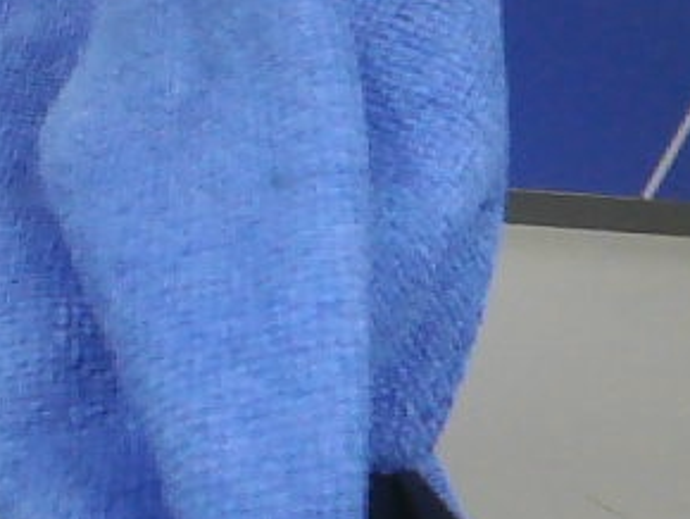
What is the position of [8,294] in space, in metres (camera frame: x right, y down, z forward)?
(-0.030, 0.003, 0.102)

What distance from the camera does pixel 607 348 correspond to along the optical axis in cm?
135.2

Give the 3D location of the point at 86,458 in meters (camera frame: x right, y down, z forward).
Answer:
(-0.021, 0.016, 0.094)

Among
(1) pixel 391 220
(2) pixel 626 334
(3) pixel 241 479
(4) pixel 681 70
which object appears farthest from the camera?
(2) pixel 626 334

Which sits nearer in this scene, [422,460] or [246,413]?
[246,413]

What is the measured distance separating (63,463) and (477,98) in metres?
0.053

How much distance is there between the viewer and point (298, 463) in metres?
0.093

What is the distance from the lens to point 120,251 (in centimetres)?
10.3

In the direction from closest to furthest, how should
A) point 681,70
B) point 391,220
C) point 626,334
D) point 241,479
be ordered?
point 241,479, point 391,220, point 681,70, point 626,334

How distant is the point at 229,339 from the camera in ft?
0.324

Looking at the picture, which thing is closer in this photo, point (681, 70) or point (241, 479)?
point (241, 479)

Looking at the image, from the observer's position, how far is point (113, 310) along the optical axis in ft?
0.326

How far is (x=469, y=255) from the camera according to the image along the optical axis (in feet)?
0.398

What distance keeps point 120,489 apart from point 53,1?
60 millimetres

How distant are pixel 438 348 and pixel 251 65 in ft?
0.112

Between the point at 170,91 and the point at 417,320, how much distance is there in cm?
3.3

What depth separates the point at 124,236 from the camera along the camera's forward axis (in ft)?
0.341

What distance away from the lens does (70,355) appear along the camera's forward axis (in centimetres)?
10.0

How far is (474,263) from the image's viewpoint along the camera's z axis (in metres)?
0.124

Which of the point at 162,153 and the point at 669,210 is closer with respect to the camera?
the point at 162,153

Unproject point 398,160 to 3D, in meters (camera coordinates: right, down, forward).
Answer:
(0.005, -0.009, 0.112)

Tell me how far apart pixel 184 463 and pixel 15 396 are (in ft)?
0.057
